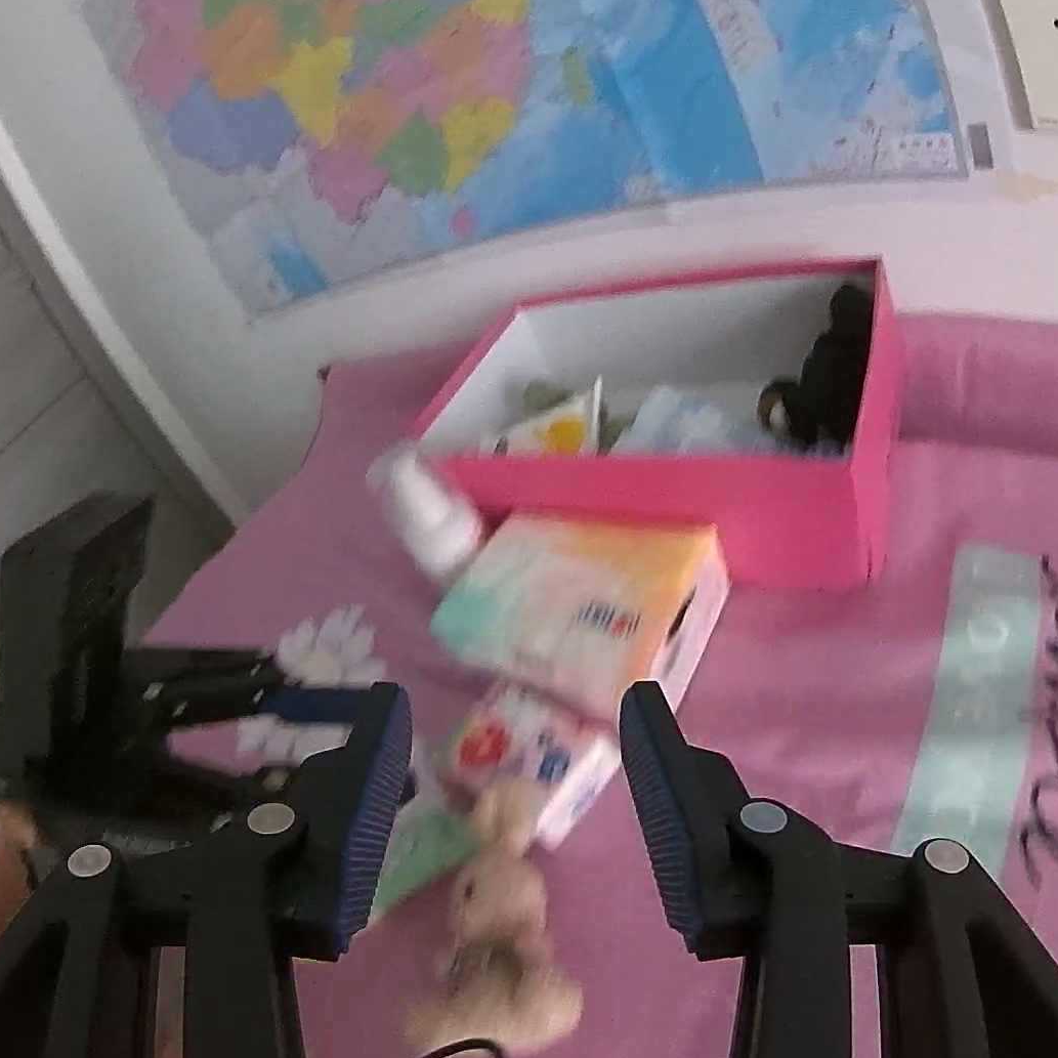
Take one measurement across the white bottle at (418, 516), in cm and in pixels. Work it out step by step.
True size ≈ 4.0 cm
Endpoints: (399, 536), (448, 487)
Apparent size = sqrt((448 - 399)^2 + (536 - 487)^2) = 69 px
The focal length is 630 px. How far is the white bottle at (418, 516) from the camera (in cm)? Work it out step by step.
Distance = focal length * true size / apparent size = 630 * 4.0 / 69 = 36.5 cm
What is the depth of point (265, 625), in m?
0.480
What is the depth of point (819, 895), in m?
0.060
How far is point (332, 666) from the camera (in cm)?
40.8
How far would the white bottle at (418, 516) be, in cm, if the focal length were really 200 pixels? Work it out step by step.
Distance = focal length * true size / apparent size = 200 * 4.0 / 69 = 11.6 cm
